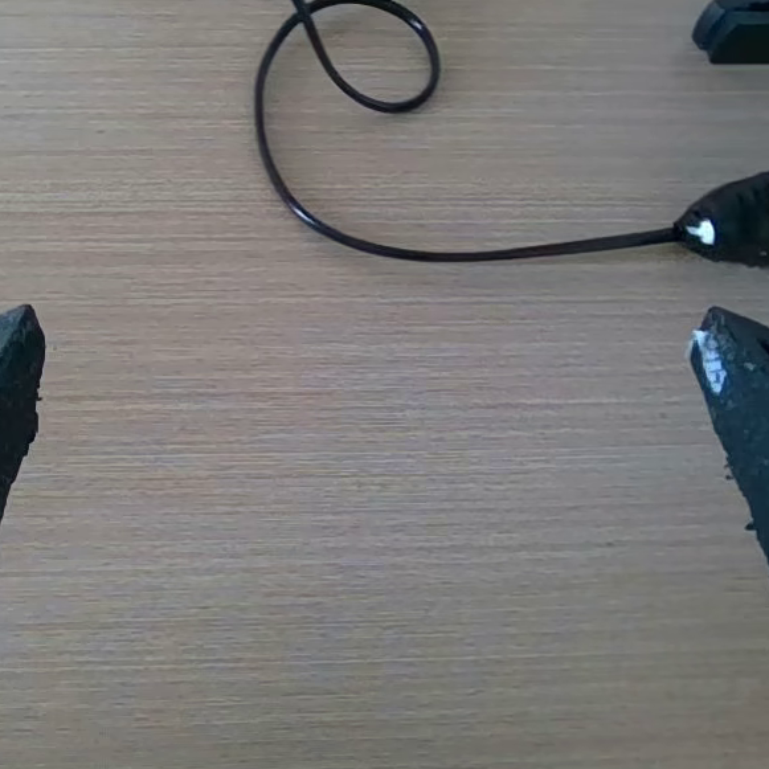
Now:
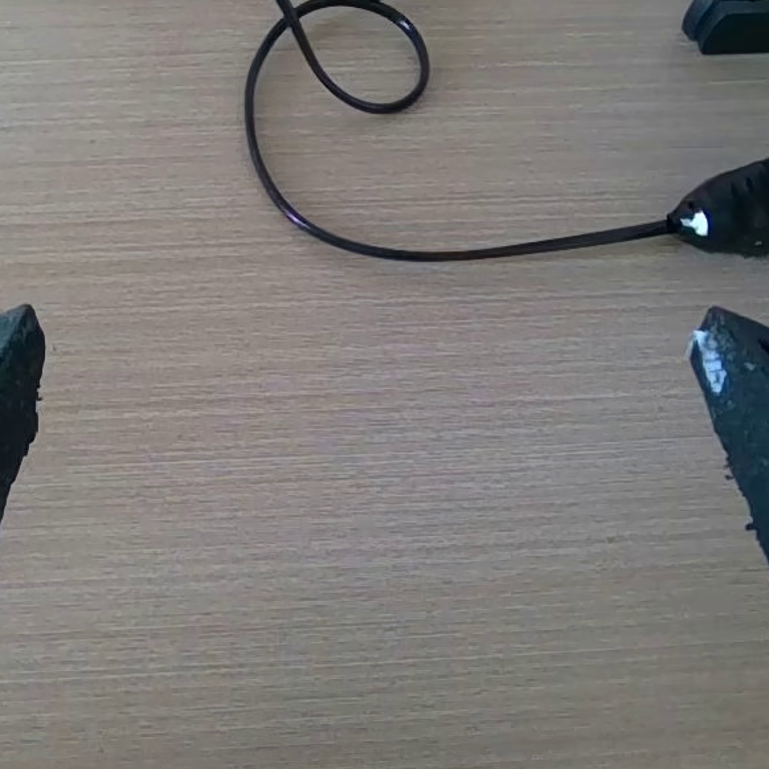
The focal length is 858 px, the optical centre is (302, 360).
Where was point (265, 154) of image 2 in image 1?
[273, 149]
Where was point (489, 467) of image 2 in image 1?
[490, 469]
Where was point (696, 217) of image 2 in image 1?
[702, 226]
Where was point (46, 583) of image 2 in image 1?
[45, 572]
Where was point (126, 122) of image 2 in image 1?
[135, 113]
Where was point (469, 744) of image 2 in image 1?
[464, 744]
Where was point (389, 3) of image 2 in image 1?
[401, 2]
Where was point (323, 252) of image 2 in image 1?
[329, 249]
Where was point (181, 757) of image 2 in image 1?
[177, 750]
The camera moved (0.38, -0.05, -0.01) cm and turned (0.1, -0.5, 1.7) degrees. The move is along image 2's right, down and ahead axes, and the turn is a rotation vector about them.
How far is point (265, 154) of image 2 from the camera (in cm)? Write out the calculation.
In image 1: (273, 149)
Lens distortion: small
With the camera's turn undone = (273, 149) rotated by (-0.1, 0.5, -1.7) degrees = (274, 151)
Parallax in x = 274 − 265 = 9 px, too small to triangulate
Depth by eye ≈ 30.6 cm
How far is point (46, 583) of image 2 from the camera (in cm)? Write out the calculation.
In image 1: (45, 572)
Lens distortion: small
With the camera's turn undone = (45, 572) rotated by (-0.1, 0.5, -1.7) degrees = (59, 580)
Parallax in x = 59 − 46 = 13 px
Pixels from centre = 59 − 302 = -243 px
Depth = (focal length × move right − pixels from centre × move ahead) ÷ parallax = (858 × 0.38 − (-243) × (-0.01)) ÷ 13 = (326.04 − 2.43) ÷ 13 = 323.61 ÷ 13 = 24.9 cm
